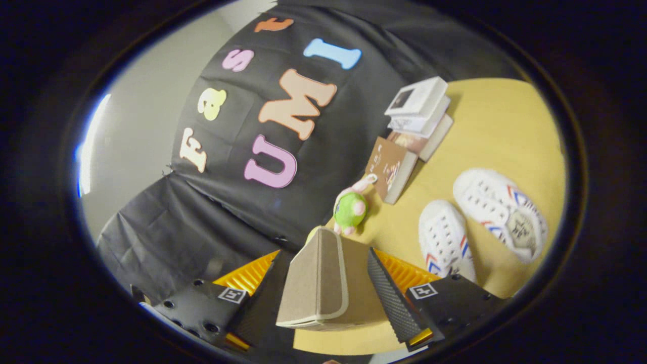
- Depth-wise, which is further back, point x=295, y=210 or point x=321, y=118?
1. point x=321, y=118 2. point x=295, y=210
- 2
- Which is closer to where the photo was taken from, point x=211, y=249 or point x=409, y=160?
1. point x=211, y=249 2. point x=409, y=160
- 2
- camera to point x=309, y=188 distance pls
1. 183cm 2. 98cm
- 2
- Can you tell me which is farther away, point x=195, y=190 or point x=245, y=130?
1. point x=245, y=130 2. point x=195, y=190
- 2
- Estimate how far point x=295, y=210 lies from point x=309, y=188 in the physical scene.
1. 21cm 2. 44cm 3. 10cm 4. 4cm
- 1
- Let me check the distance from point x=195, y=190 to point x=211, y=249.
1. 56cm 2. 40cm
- 1
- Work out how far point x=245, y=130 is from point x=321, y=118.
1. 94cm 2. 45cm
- 2
